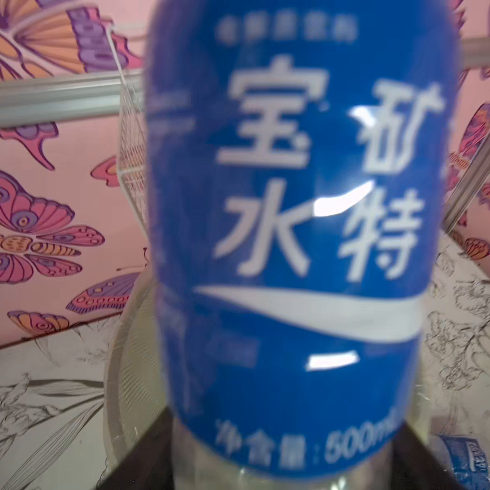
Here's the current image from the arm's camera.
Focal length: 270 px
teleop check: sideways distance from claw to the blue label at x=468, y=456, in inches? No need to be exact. Measured left/right from the fingertips, the blue label at x=468, y=456 sits 10 in right.
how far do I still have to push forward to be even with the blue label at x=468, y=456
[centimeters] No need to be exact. Depth-wise, along the approach, the blue label at x=468, y=456 lies in front of the fingers by 15 cm.
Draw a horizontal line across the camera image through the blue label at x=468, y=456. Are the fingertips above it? Yes.
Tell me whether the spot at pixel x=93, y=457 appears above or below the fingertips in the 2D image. The spot at pixel x=93, y=457 appears below the fingertips in the 2D image.
